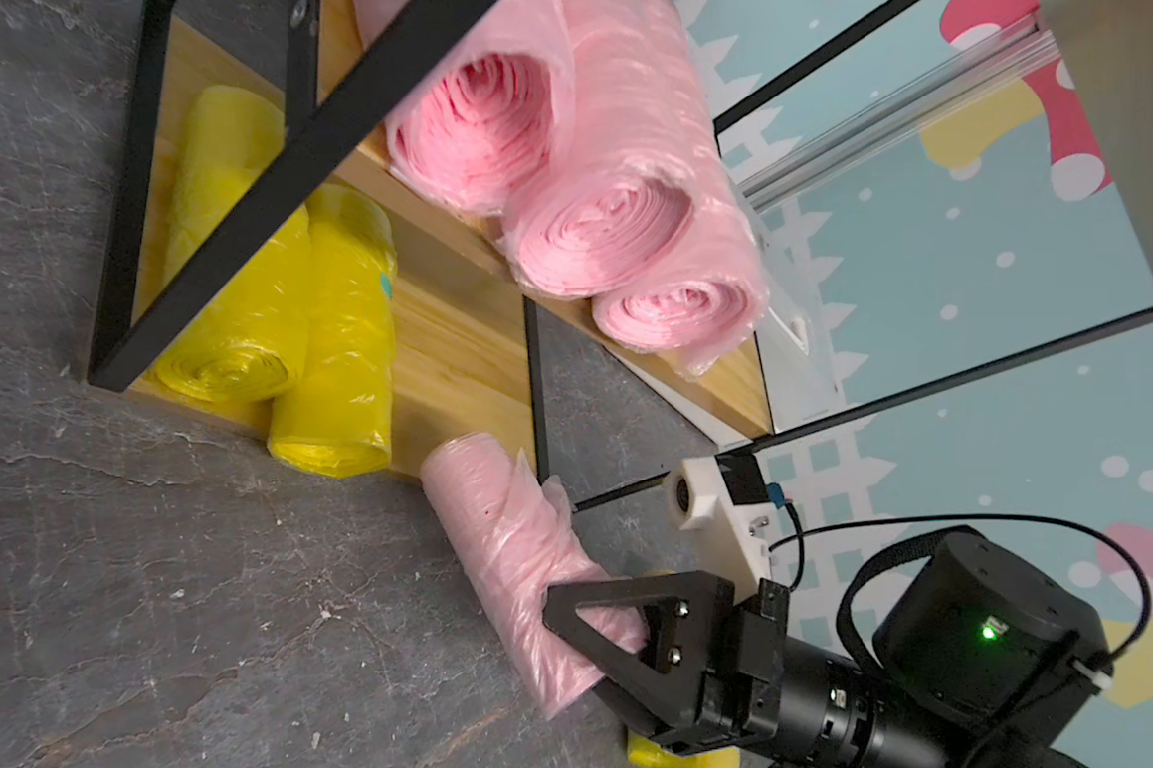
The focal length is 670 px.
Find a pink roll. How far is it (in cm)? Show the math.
Position in the image: (505, 514)
Endpoints: (475, 591), (577, 539)
Apparent size = √((577 − 475)² + (591 − 539)²) = 114 px
Physical size ≈ 5.6 cm
Distance = focal length × physical size / apparent size = 670 × 5.6 / 114 = 32.9 cm
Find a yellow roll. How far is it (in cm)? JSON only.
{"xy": [333, 415], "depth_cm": 29.9}
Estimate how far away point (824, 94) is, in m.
0.73
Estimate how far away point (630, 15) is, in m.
0.20
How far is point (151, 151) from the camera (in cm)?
30.0
